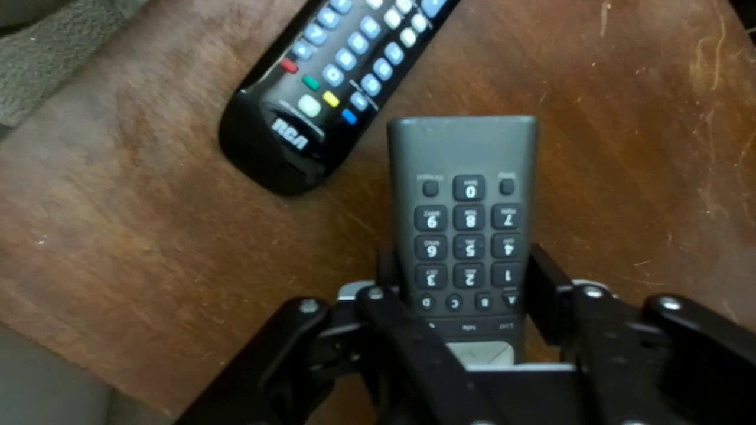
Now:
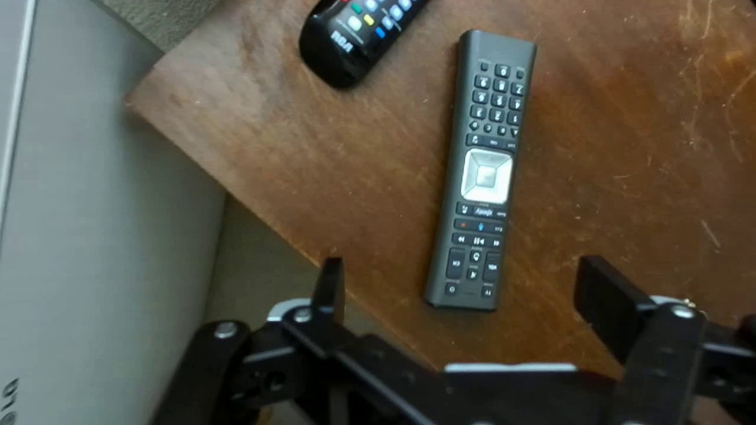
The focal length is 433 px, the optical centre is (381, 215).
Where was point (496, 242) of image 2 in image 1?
hidden
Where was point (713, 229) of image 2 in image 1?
[732, 308]
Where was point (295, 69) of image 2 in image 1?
[214, 172]
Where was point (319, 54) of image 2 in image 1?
[253, 148]
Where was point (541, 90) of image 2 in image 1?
[551, 167]
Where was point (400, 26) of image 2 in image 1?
[377, 104]
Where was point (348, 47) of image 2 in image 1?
[301, 142]
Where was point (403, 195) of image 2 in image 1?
hidden
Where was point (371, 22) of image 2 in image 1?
[334, 103]
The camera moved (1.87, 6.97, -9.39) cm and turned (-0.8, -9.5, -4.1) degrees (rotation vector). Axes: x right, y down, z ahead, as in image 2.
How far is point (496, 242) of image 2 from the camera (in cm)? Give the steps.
Same point in image 1: hidden, so can't triangulate
Depth: about 28.3 cm
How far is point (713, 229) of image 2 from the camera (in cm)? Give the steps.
Same point in image 1: (732, 308)
Lens distortion: small
Corrected for the turn = (732, 308) rotated by (0.8, 9.5, 4.1) degrees = (860, 349)
Disparity in x = 860 - 713 = 147 px
Pixels from centre = 860 - 381 = 479 px
Depth = (focal length * move right - pixels from centre * move ahead) / disparity = (433 * 1.87 - 479 * (-9.39)) / 147 = (809.71 - (-4497.81)) / 147 = 5307.52 / 147 = 36.1 cm
